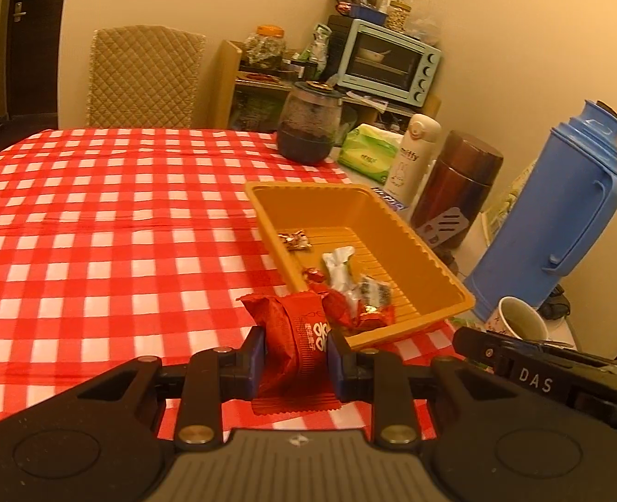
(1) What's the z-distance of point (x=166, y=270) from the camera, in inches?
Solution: 14.9 in
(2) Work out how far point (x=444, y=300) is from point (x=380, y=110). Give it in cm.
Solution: 106.4 cm
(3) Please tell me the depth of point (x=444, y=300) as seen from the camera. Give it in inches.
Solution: 16.1 in
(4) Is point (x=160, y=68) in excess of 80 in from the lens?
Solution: no
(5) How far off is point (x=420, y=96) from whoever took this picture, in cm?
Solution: 138.0 cm
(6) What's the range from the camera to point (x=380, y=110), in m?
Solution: 1.270 m
